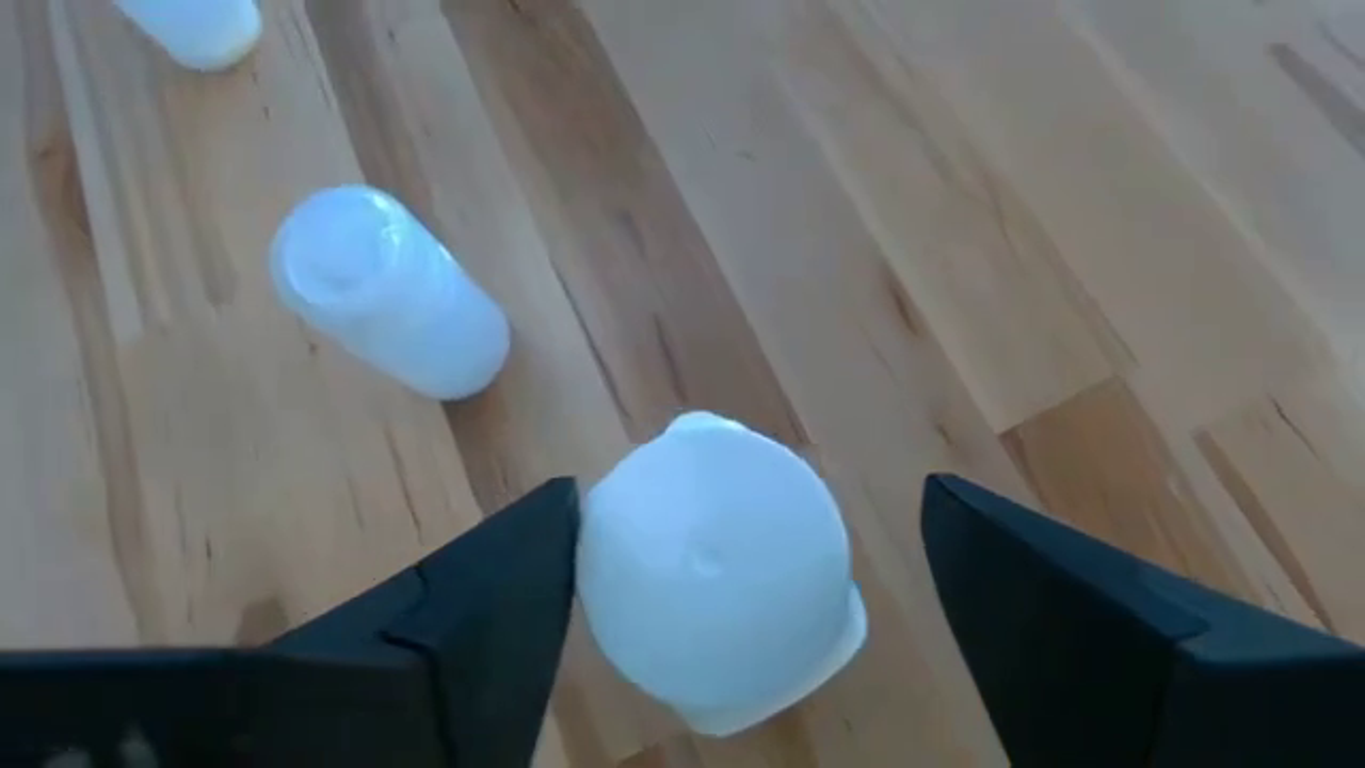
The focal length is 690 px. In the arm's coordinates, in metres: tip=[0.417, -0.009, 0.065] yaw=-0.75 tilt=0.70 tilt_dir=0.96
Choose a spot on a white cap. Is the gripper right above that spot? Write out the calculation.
White cap: pixel (721, 604)
Going straight down, the gripper lands at: (762, 502)
Error right in the picture ≈ -0.006 m
Error up in the picture ≈ -0.016 m
Picture right, in the arm's axes = (cos(yaw), sin(yaw)) = (cos(-0.75), sin(-0.75)) = (0.732, -0.682)
Picture up, in the arm's axes = (-sin(yaw), cos(yaw)) = (0.682, 0.732)
Move = error right × picture right + error up × picture up = -0.006 × (0.732, -0.682) + (-0.016) × (0.682, 0.732) = (-0.015, -0.008) m
Goal = tip + move = (0.417, -0.009) + (-0.015, -0.008) = (0.402, -0.017) m
Distance to move = √((-0.015)² + (-0.008)²) = 0.017 m
Lined up (within 0.02 m)? 0.017 < 0.02, so yes
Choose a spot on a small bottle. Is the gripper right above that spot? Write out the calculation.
Small bottle: pixel (372, 280)
Going straight down, the gripper lands at: (762, 502)
Error right in the picture ≈ -0.078 m
Error up in the picture ≈ 0.047 m
Picture right, in the arm's axes = (cos(yaw), sin(yaw)) = (cos(-0.75), sin(-0.75)) = (0.732, -0.682)
Picture up, in the arm's axes = (-sin(yaw), cos(yaw)) = (0.682, 0.732)
Move = error right × picture right + error up × picture up = -0.078 × (0.732, -0.682) + 0.047 × (0.682, 0.732) = (-0.025, 0.088) m
Goal = tip + move = (0.417, -0.009) + (-0.025, 0.088) = (0.392, 0.079) m
Distance to move = √((-0.025)² + 0.088²) = 0.091 m
Lined up (within 0.02 m)? 0.091 ≥ 0.02, so no
